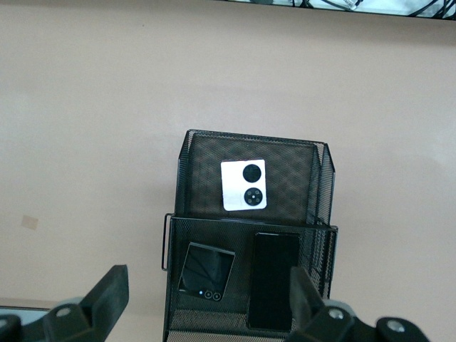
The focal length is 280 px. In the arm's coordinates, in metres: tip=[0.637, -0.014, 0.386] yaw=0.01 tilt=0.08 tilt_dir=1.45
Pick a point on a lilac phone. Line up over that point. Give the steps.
Lilac phone: at (244, 184)
Spot straight below the gripper: (220, 195)
Gap right in the picture ~ 0.041 m
Gap up in the picture ~ 0.028 m
Picture right, in the arm's axes = (cos(yaw), sin(yaw)) = (cos(0.01), sin(0.01)) = (1.000, 0.010)
Picture up, in the arm's axes = (-sin(yaw), cos(yaw)) = (-0.010, 1.000)
Move = gap right * picture right + gap up * picture up = 0.041 * (1.000, 0.010) + 0.028 * (-0.010, 1.000) = (0.041, 0.028) m
Target = tip + move = (0.637, -0.014) + (0.041, 0.028) = (0.678, 0.014) m
Length of the move = sqrt(0.041**2 + 0.028**2) = 0.050 m
Lined up already (within 0.02 m)? 0.050 >= 0.02, so no
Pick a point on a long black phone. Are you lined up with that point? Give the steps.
Long black phone: at (274, 279)
Spot straight below the gripper: (220, 195)
Gap right in the picture ~ 0.089 m
Gap up in the picture ~ -0.128 m
Picture right, in the arm's axes = (cos(yaw), sin(yaw)) = (cos(0.01), sin(0.01)) = (1.000, 0.010)
Picture up, in the arm's axes = (-sin(yaw), cos(yaw)) = (-0.010, 1.000)
Move = gap right * picture right + gap up * picture up = 0.089 * (1.000, 0.010) + (-0.128) * (-0.010, 1.000) = (0.090, -0.127) m
Target = tip + move = (0.637, -0.014) + (0.090, -0.127) = (0.727, -0.141) m
Length of the move = sqrt(0.090**2 + (-0.127)**2) = 0.156 m
Lined up (within 0.02 m)? 0.156 >= 0.02, so no
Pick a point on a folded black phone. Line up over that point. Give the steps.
Folded black phone: at (206, 271)
Spot straight below the gripper: (220, 195)
Gap right in the picture ~ -0.021 m
Gap up in the picture ~ -0.100 m
Picture right, in the arm's axes = (cos(yaw), sin(yaw)) = (cos(0.01), sin(0.01)) = (1.000, 0.010)
Picture up, in the arm's axes = (-sin(yaw), cos(yaw)) = (-0.010, 1.000)
Move = gap right * picture right + gap up * picture up = -0.021 * (1.000, 0.010) + (-0.100) * (-0.010, 1.000) = (-0.020, -0.100) m
Target = tip + move = (0.637, -0.014) + (-0.020, -0.100) = (0.617, -0.114) m
Length of the move = sqrt((-0.020)**2 + (-0.100)**2) = 0.102 m
Lined up already (within 0.02 m)? 0.102 >= 0.02, so no
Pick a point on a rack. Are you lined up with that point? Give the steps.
Rack: at (324, 214)
Spot straight below the gripper: (220, 195)
Gap right in the picture ~ 0.173 m
Gap up in the picture ~ -0.021 m
Picture right, in the arm's axes = (cos(yaw), sin(yaw)) = (cos(0.01), sin(0.01)) = (1.000, 0.010)
Picture up, in the arm's axes = (-sin(yaw), cos(yaw)) = (-0.010, 1.000)
Move = gap right * picture right + gap up * picture up = 0.173 * (1.000, 0.010) + (-0.021) * (-0.010, 1.000) = (0.173, -0.019) m
Target = tip + move = (0.637, -0.014) + (0.173, -0.019) = (0.810, -0.033) m
Length of the move = sqrt(0.173**2 + (-0.019)**2) = 0.174 m
Lined up (within 0.02 m)? 0.174 >= 0.02, so no
